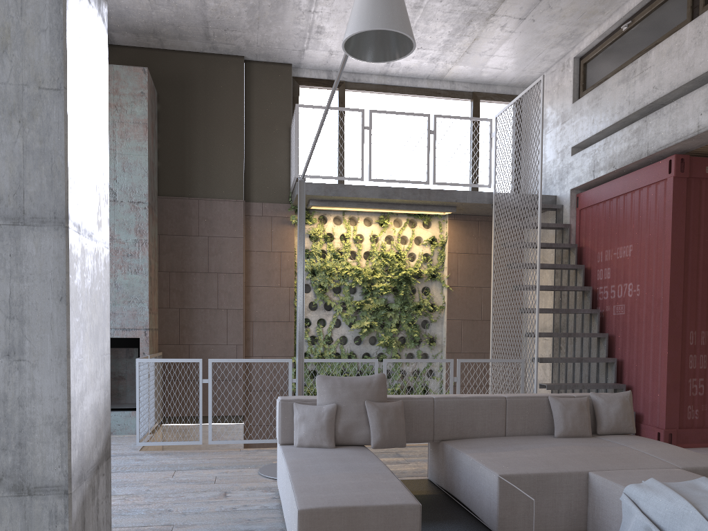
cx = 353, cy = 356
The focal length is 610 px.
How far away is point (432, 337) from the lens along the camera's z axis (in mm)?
9433

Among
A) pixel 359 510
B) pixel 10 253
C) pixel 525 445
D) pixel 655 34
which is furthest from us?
pixel 655 34

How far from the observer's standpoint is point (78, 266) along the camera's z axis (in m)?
1.73

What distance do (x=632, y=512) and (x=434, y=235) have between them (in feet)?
21.3

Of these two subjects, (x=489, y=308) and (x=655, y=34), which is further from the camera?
(x=489, y=308)

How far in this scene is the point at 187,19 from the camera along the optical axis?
24.4ft

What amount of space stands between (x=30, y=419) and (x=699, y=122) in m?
6.42

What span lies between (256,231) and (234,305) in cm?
112

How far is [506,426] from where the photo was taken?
5.01 meters

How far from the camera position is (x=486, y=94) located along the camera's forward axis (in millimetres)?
9300

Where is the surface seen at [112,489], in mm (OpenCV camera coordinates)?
(-1999, 1094, 5015)

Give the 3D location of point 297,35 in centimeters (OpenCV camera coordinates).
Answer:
(-73, -414, 782)

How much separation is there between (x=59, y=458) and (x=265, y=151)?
7.70 m

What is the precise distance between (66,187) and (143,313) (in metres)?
6.21

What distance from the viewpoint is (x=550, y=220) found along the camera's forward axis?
8709 mm

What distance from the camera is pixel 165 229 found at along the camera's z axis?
8318mm

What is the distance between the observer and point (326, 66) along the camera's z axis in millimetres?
8738

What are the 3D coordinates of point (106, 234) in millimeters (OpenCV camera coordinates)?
(-846, -419, 2070)

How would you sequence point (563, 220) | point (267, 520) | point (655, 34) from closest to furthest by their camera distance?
point (267, 520)
point (655, 34)
point (563, 220)

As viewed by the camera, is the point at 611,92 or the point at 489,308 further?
the point at 489,308

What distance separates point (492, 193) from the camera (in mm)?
8348

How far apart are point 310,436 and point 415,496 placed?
0.96m

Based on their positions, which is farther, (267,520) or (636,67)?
(636,67)
